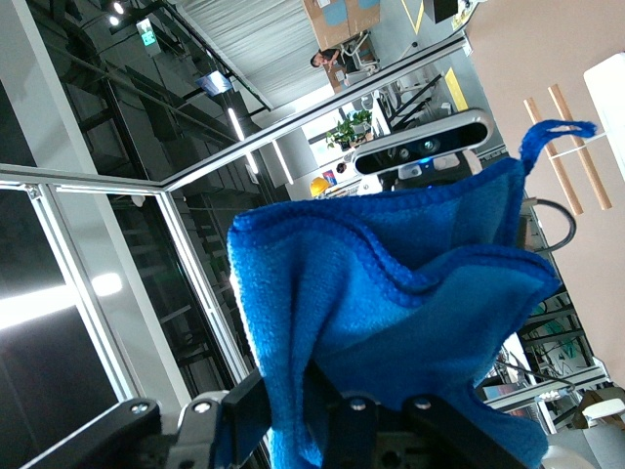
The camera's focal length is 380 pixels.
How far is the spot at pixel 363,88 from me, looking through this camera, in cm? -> 119.9
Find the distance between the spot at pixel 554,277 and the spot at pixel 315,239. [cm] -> 8.2
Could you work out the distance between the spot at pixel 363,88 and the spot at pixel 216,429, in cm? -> 123.1
